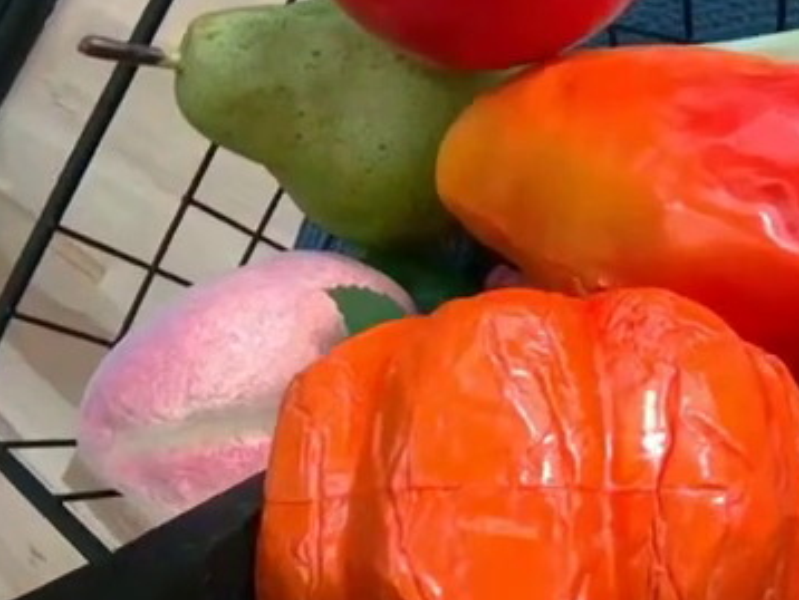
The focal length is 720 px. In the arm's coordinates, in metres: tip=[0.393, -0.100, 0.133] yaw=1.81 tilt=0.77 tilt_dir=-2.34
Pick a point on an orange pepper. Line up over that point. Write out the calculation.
Orange pepper: at (552, 518)
Where the gripper would land: (557, 485)
Offset right in the image ~ 0.013 m
Offset up in the image ~ -0.006 m
Image right, in the arm's axes = (cos(yaw), sin(yaw)) = (cos(1.81), sin(1.81)) = (-0.237, 0.972)
Image up, in the arm's axes = (-sin(yaw), cos(yaw)) = (-0.972, -0.237)
Move = offset right * image right + offset up * image up = 0.013 * (-0.237, 0.972) + (-0.006) * (-0.972, -0.237) = (0.003, 0.014) m
Goal = tip + move = (0.393, -0.100) + (0.003, 0.014) = (0.396, -0.086) m
Length of the move = sqrt(0.003**2 + 0.014**2) = 0.014 m
Lined up before moving (within 0.02 m)? 0.014 < 0.02, so yes
